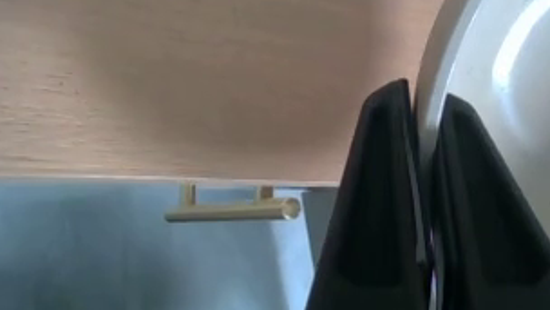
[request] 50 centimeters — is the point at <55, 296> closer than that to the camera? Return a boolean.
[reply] false
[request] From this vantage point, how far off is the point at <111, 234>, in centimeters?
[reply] roughly 89.5 centimeters
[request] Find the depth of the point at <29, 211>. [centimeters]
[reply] roughly 83.3 centimeters
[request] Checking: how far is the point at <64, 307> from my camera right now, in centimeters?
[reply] roughly 86.4 centimeters
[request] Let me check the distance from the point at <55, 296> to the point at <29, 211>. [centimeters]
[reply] roughly 12.0 centimeters
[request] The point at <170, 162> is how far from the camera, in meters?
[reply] roughly 0.188 meters
